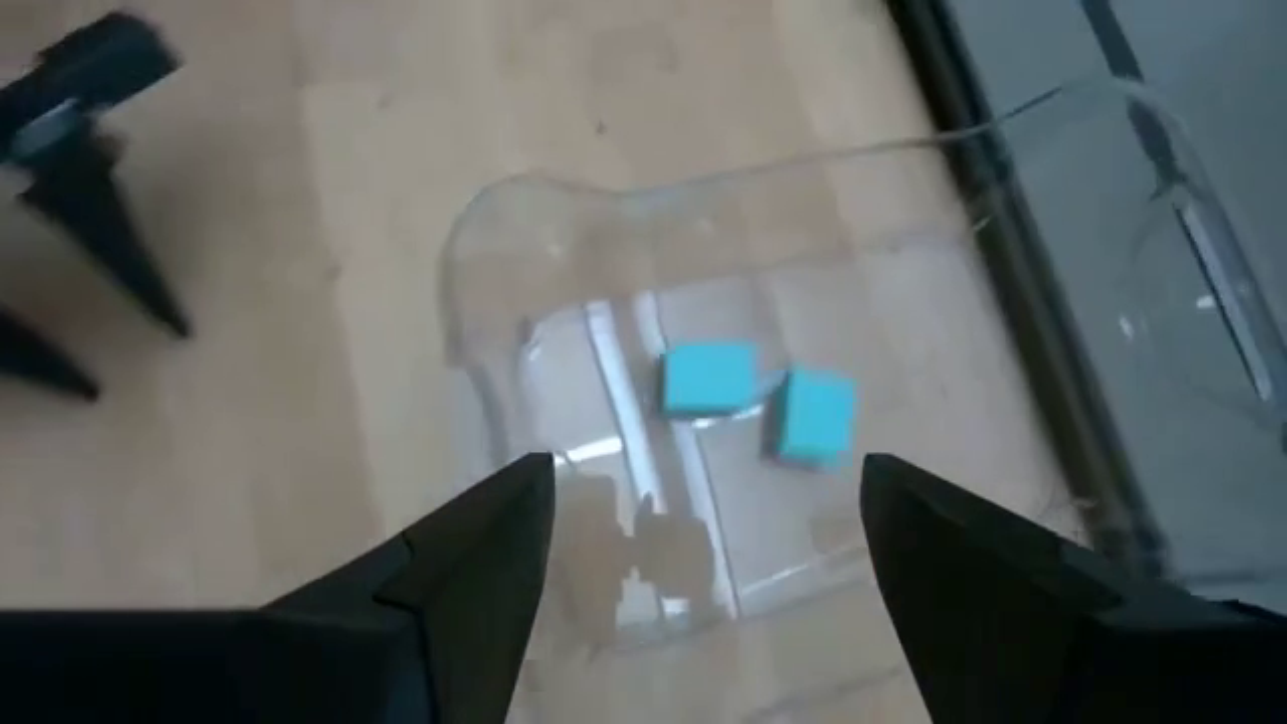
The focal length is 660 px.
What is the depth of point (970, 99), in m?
0.318
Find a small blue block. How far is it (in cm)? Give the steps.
Position in the image: (708, 371)
Edge pixels: (662, 379), (755, 379)
Size in pixels = 755 - 662 = 93 px
Actual size ≈ 3.9 cm
Depth = focal length · actual size / size in pixels = 660 · 3.9 / 93 = 27.7 cm
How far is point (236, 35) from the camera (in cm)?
29.9
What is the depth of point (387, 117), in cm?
29.9
